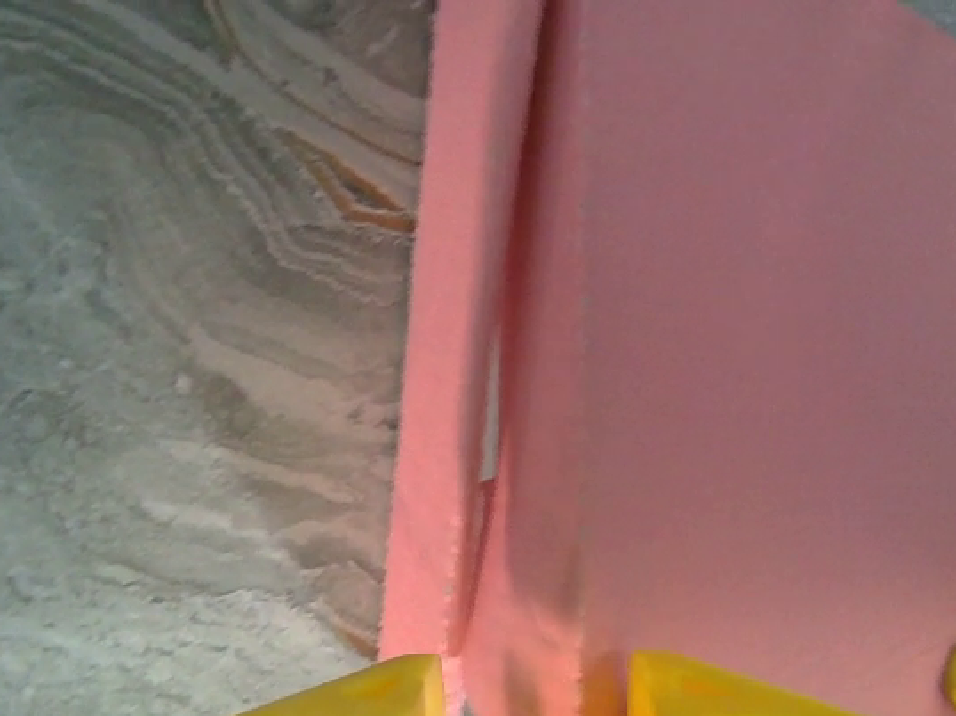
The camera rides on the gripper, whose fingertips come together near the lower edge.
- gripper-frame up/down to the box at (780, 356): 2.4 centimeters up
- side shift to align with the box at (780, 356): 5.0 centimeters right
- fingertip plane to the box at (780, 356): 6.6 centimeters
